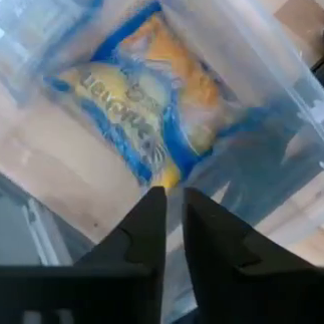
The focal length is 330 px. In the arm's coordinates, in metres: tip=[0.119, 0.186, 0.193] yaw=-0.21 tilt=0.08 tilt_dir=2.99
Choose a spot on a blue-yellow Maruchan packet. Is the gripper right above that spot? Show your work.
Blue-yellow Maruchan packet: pixel (139, 113)
Where the gripper would land: (176, 87)
Error right in the image ~ -0.033 m
Error up in the image ~ -0.024 m
Image right, in the arm's axes = (cos(yaw), sin(yaw)) = (cos(-0.21), sin(-0.21)) = (0.978, -0.208)
Image up, in the arm's axes = (-sin(yaw), cos(yaw)) = (0.208, 0.978)
Move = error right * image right + error up * image up = -0.033 * (0.978, -0.208) + (-0.024) * (0.208, 0.978) = (-0.037, -0.017) m
New position = tip + move = (0.119, 0.186) + (-0.037, -0.017) = (0.082, 0.169) m
Distance to move = sqrt((-0.037)**2 + (-0.017)**2) = 0.041 m
Lined up (within 0.02 m)? 0.041 >= 0.02, so no
